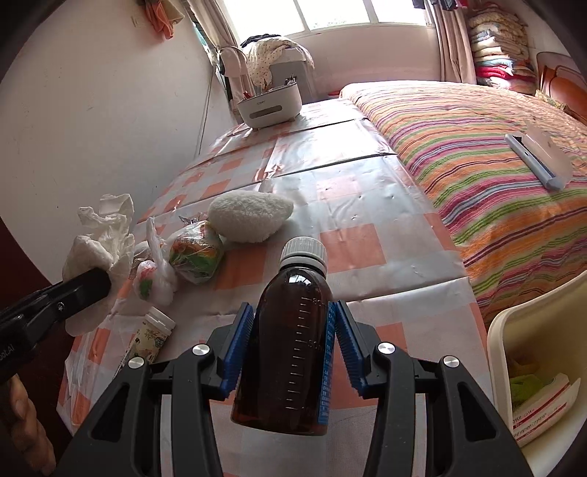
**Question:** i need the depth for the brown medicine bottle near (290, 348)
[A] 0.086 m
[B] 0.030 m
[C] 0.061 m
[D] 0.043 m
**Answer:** A

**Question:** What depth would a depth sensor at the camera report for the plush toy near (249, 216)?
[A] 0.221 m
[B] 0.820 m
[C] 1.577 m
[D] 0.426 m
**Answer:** A

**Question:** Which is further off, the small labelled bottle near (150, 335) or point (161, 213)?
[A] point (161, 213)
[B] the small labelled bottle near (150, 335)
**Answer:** A

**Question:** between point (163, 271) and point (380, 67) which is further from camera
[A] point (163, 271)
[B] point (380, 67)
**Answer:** B

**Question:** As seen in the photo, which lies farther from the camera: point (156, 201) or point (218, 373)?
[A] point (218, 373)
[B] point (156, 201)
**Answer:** B

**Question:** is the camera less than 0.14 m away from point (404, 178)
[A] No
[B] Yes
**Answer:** A

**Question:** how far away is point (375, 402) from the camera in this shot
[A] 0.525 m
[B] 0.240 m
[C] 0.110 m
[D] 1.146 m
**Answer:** C

